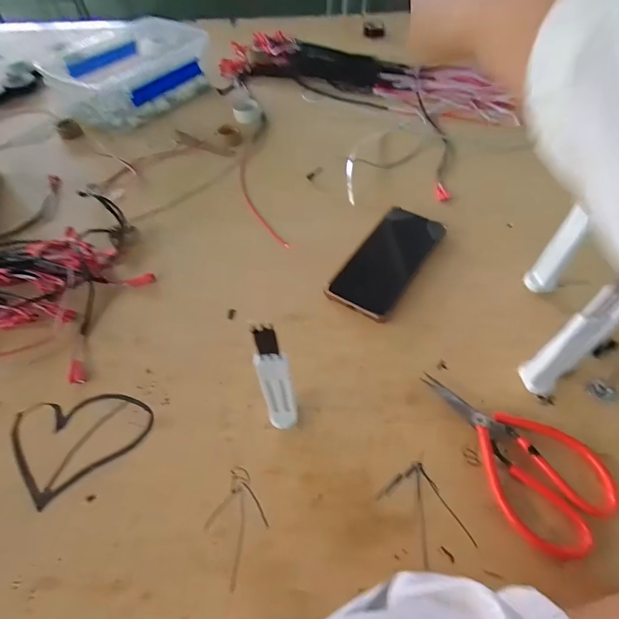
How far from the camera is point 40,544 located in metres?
0.283

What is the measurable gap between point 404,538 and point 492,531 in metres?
0.064

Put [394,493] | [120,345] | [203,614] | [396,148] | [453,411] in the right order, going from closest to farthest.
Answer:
[203,614] → [394,493] → [453,411] → [120,345] → [396,148]

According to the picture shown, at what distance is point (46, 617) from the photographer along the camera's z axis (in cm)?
26.2

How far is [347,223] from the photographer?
0.488 metres

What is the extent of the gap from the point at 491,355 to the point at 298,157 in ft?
1.243

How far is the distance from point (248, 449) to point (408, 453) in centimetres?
13.3

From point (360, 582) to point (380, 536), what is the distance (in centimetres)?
3.2

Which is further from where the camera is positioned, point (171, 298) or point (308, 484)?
point (171, 298)

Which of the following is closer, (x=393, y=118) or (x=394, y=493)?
(x=394, y=493)

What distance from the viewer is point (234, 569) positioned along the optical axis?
27.1 centimetres

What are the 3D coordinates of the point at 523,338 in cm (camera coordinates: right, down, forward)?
(20.8, 2.8, 37.2)

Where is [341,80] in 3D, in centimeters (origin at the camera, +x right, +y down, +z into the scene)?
(5.9, -41.8, 70.4)

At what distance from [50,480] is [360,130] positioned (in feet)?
1.948

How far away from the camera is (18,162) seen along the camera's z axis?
0.566m

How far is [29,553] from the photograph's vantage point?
11.03 inches

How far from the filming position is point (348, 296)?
409 mm

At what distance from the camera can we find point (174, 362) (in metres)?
0.380

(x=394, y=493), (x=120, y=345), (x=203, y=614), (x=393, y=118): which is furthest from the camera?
(x=393, y=118)

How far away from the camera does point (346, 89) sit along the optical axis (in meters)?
0.687

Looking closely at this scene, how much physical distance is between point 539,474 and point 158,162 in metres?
0.595

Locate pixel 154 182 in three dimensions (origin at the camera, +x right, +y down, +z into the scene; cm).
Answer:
(-21.7, -17.9, 54.0)

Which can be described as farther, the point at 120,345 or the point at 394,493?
the point at 120,345
